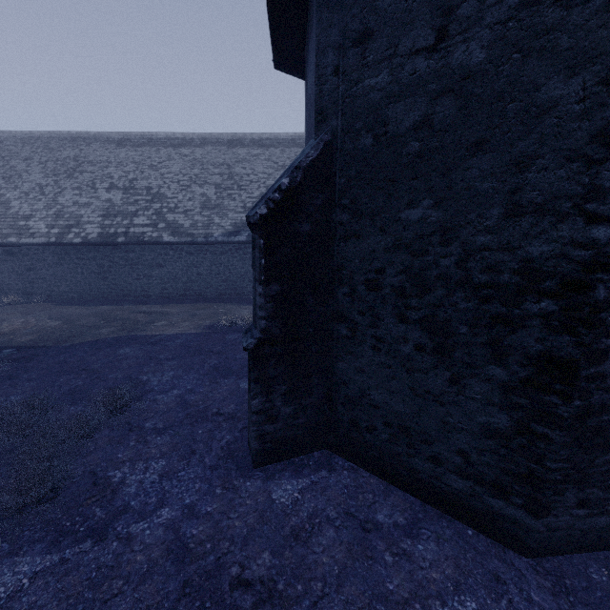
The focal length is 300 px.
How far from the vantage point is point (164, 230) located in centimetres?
1507

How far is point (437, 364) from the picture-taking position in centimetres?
390

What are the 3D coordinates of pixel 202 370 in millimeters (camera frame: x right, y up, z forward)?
(-2816, -1794, 8383)

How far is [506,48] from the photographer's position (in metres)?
2.82

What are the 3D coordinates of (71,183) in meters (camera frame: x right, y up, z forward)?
(-12.68, 6.61, 16.59)

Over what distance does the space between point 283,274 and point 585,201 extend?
330 cm

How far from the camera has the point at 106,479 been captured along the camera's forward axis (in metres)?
4.92

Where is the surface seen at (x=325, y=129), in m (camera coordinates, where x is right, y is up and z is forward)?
(0.28, 2.38, 4.12)

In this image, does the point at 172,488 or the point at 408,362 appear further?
the point at 172,488

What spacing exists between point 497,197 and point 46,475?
7.10 meters

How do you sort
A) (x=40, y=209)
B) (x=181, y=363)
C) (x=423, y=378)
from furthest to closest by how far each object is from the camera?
(x=40, y=209)
(x=181, y=363)
(x=423, y=378)

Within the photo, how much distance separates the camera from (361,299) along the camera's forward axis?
4.38 m

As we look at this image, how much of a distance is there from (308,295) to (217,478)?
3.31 m

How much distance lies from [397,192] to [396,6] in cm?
190

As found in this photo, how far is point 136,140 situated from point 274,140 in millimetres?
8522

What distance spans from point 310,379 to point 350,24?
4.80 meters

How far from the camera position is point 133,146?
18.7 m

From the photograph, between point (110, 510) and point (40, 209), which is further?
point (40, 209)

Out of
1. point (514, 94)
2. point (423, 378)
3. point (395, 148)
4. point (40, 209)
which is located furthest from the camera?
point (40, 209)

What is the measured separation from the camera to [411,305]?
394 cm

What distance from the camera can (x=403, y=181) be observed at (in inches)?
144

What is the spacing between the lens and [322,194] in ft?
14.0

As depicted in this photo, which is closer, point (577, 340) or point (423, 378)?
point (577, 340)
